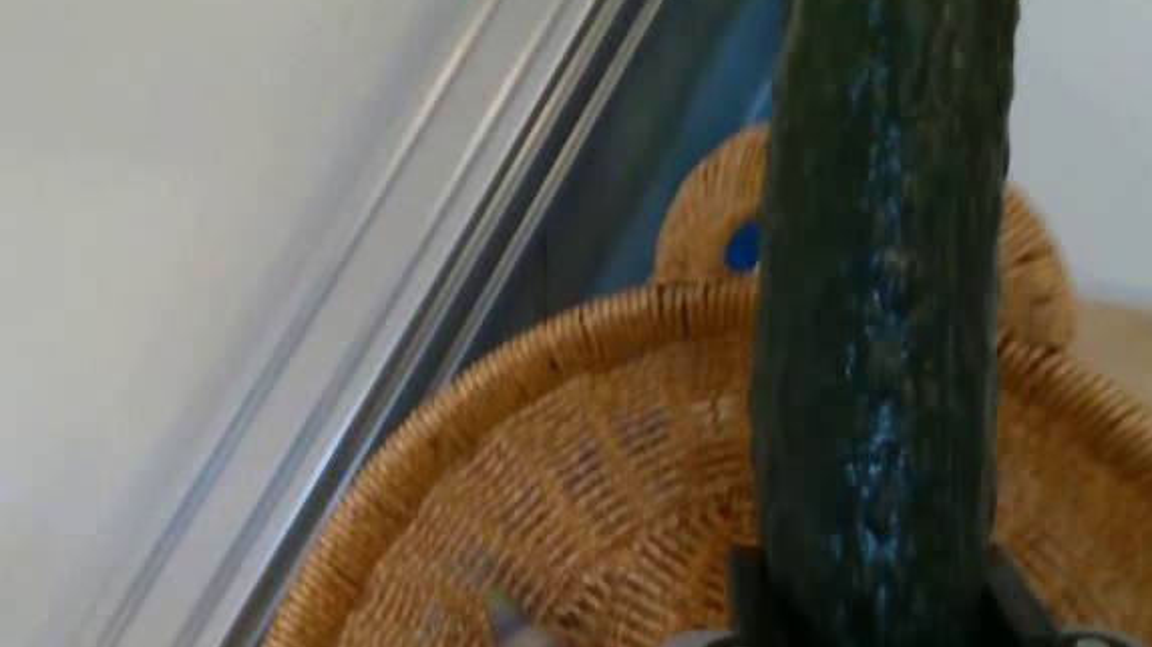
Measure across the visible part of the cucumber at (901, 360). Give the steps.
Real size ≈ 3.1 cm
Endpoints: (754, 354), (994, 365)
Size in pixels = sqrt((994 - 754)^2 + (365 - 354)^2) = 240 px
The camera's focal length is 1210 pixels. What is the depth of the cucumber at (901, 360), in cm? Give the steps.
Depth = focal length * real size / size in pixels = 1210 * 3.1 / 240 = 15.6 cm
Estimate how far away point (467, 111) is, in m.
0.529
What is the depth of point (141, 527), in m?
0.480
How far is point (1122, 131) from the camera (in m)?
0.429
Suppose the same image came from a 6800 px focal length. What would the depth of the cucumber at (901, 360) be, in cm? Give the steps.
Depth = focal length * real size / size in pixels = 6800 * 3.1 / 240 = 87.8 cm
